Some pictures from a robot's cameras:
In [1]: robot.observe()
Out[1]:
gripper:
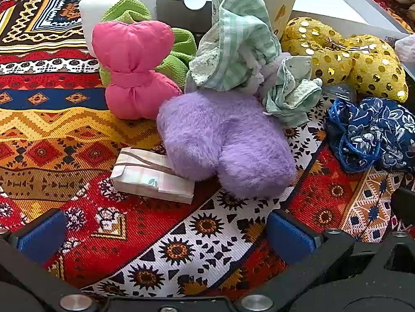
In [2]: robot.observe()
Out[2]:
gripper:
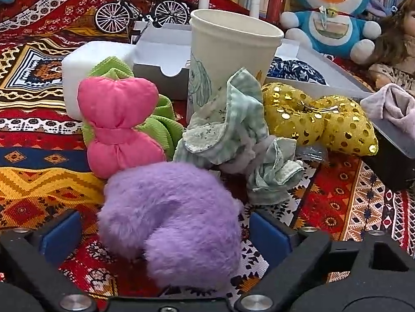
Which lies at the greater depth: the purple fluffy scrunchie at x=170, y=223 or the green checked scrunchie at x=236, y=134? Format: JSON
{"answer": "green checked scrunchie"}
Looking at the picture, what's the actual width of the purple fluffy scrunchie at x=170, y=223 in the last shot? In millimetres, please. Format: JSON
{"answer_mm": 68}
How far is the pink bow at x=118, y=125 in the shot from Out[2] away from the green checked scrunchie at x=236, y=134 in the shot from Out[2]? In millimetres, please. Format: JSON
{"answer_mm": 66}
